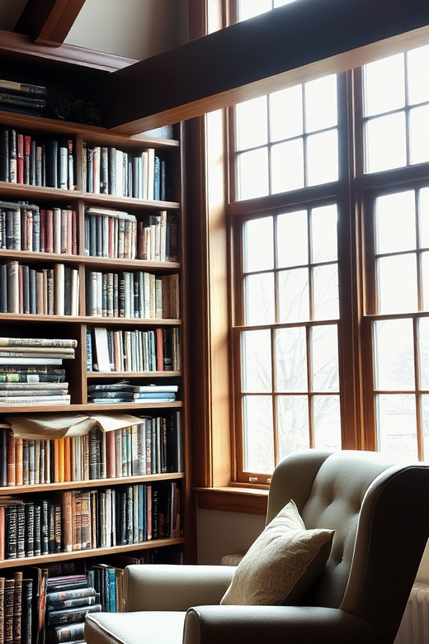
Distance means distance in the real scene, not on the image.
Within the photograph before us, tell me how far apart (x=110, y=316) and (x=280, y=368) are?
2.75 ft

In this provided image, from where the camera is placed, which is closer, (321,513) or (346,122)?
(321,513)

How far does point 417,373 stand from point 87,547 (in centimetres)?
169

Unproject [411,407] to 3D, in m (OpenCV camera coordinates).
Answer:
(0.81, 0.35, 4.00)

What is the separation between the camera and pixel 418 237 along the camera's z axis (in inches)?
158

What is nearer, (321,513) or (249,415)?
(321,513)

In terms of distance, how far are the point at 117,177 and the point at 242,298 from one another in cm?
86

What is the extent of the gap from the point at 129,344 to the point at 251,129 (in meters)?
1.22

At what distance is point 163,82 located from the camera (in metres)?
4.24

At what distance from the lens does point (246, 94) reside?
3.98 meters

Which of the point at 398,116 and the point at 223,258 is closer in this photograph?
the point at 398,116

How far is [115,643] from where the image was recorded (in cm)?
320

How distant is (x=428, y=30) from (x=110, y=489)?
2.49 meters

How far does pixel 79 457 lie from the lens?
14.4 feet

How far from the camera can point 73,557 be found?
435 centimetres

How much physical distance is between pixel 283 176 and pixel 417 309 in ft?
3.27

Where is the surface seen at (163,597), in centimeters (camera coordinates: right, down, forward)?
(-19, 103, 360)

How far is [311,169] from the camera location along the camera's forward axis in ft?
14.5

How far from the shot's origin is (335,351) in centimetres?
429

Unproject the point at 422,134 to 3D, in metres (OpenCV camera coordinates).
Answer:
(0.85, -0.77, 3.99)

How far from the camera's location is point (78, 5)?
4.23 m
